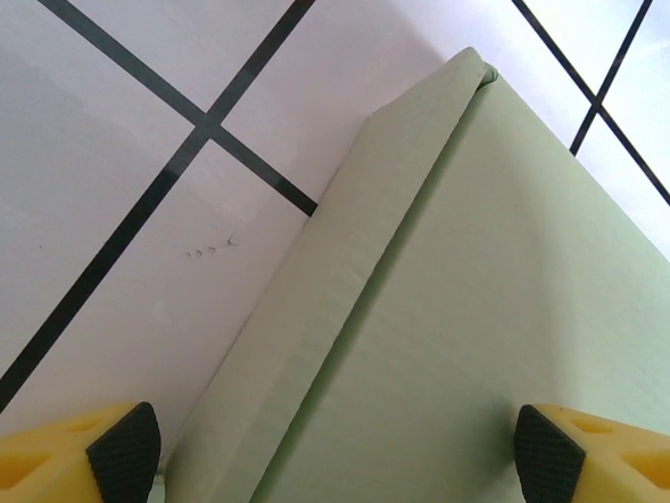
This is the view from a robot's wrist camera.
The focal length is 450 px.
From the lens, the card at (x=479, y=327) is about 8.8 centimeters away.
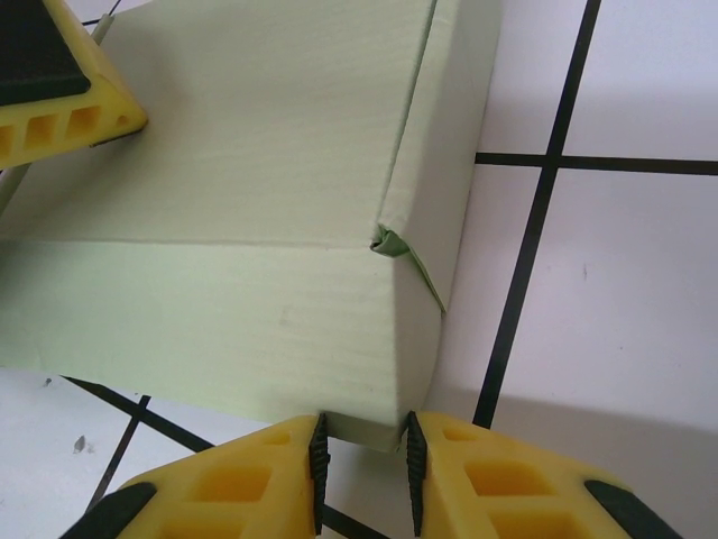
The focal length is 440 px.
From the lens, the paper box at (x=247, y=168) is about 10.5 centimeters away.
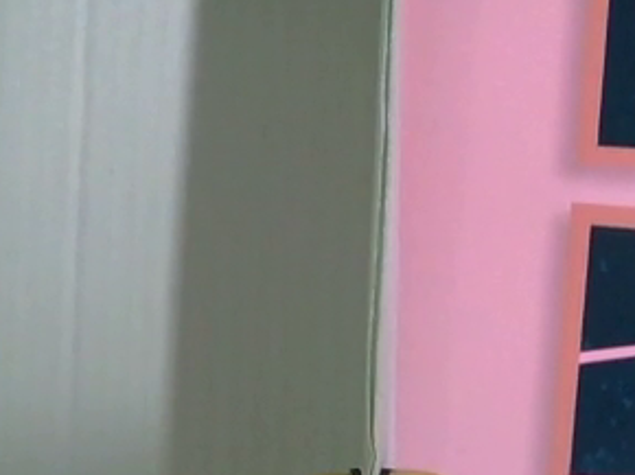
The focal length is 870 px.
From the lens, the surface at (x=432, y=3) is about 48.8 centimeters away.
